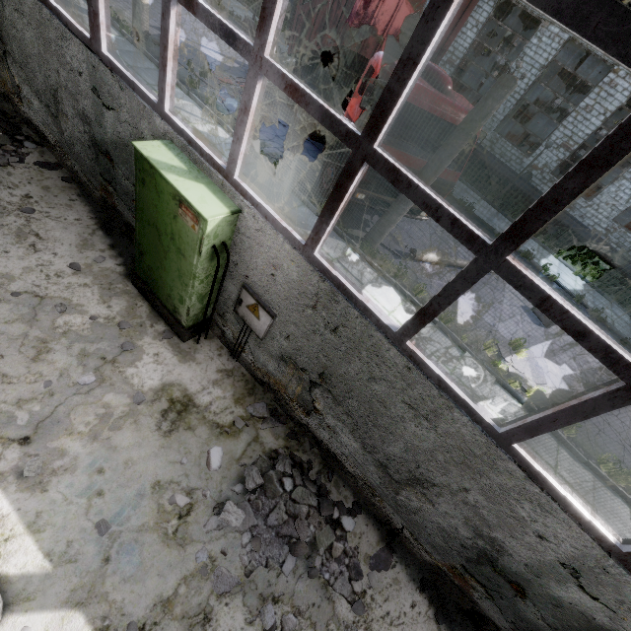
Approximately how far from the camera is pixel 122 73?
3.97m

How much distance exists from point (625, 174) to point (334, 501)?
24.3m

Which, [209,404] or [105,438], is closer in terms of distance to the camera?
[105,438]

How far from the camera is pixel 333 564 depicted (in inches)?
162

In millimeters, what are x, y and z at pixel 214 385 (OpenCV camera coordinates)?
(-1563, 1090, 4879)

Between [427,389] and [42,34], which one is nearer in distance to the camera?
[427,389]

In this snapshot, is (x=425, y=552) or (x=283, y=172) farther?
(x=283, y=172)

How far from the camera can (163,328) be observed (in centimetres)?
508

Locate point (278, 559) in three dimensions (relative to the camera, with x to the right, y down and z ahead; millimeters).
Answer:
(-458, 3024, 3910)

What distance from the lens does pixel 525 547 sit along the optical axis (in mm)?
3256

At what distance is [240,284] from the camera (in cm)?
432

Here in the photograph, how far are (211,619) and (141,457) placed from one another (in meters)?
1.91

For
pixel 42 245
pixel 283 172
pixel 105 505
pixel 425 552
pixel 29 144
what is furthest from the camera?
pixel 283 172

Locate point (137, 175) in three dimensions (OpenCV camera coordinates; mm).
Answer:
(-2155, -1701, 3820)

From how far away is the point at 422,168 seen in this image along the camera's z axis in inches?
297

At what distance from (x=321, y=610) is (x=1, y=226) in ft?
23.5

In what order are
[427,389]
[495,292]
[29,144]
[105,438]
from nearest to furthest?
[427,389]
[105,438]
[29,144]
[495,292]

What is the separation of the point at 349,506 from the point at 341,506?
0.14 m

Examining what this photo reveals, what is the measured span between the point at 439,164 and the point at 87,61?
6569 millimetres

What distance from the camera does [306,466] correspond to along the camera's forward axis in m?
4.71

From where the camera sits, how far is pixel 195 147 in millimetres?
3746

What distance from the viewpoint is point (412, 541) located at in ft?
14.6

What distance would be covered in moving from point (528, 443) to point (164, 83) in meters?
9.33
